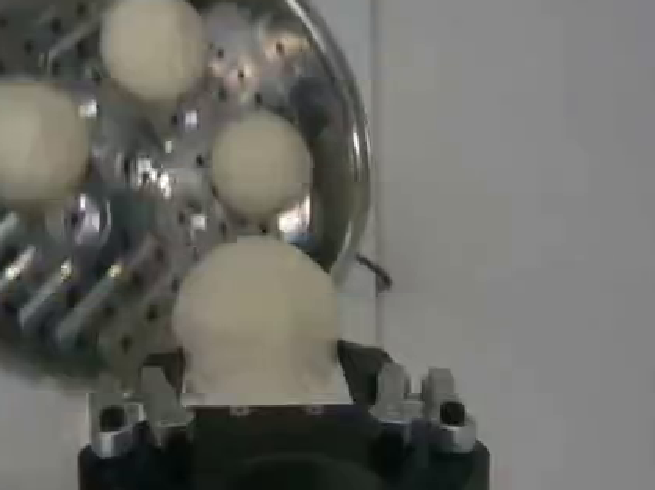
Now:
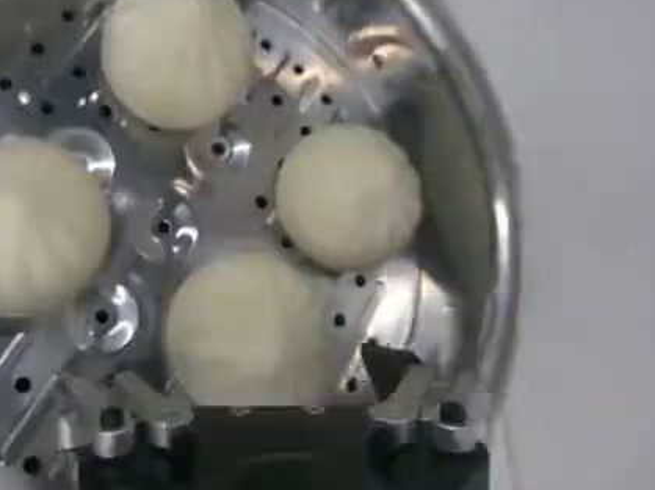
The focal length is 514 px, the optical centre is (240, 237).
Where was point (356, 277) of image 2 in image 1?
[259, 226]
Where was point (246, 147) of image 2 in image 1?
[194, 121]
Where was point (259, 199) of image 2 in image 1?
[199, 158]
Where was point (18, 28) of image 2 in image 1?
[43, 9]
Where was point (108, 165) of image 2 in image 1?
[93, 115]
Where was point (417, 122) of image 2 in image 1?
[316, 121]
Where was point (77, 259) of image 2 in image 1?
[67, 163]
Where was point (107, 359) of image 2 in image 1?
[73, 247]
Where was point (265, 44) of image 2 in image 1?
[220, 53]
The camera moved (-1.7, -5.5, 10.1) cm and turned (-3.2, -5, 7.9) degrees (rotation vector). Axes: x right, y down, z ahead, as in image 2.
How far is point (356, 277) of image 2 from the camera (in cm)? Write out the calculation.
Match in image 1: (259, 226)
Lens distortion: small
With the camera's turn undone = (259, 226) rotated by (3.2, 5, -7.9) degrees = (300, 191)
Parallax in y = 191 - 277 = -86 px
Pixels from centre = 191 - 237 = -46 px
Depth = (focal length × move down - pixels from centre × move ahead) / parallax = (514 × (-5.5) - (-46) × 10.1) / (-86) = (-2827 - (-464.6)) / (-86) = -2362.4 / (-86) = 27.5 cm
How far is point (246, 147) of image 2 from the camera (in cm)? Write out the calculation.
Match in image 1: (194, 121)
Lens distortion: small
With the camera's turn undone = (194, 121) rotated by (3.2, 5, -7.9) degrees = (221, 96)
Parallax in y = 96 - 147 = -51 px
Pixels from centre = 96 - 237 = -141 px
Depth = (focal length × move down - pixels from centre × move ahead) / parallax = (514 × (-5.5) - (-141) × 10.1) / (-51) = (-2827 - (-1424.1)) / (-51) = -1402.9 / (-51) = 27.5 cm
